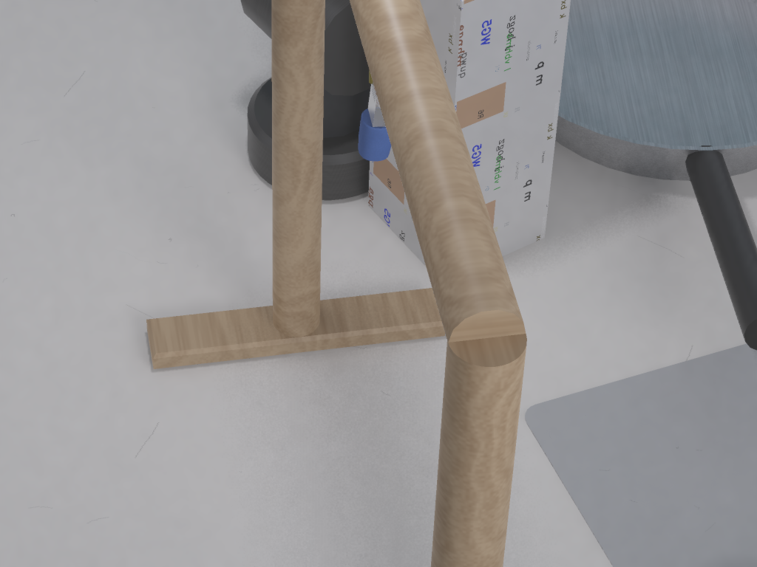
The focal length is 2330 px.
For this image, determine the depth of point column 21, row 167.
4.5 ft, roughly.
how far away is the plug at column 373, row 131 from the camera in this shot
The plug at column 373, row 131 sits about 3.0 ft away.
Estimate depth: point column 631, row 69.
Somewhere near 4.7 ft.
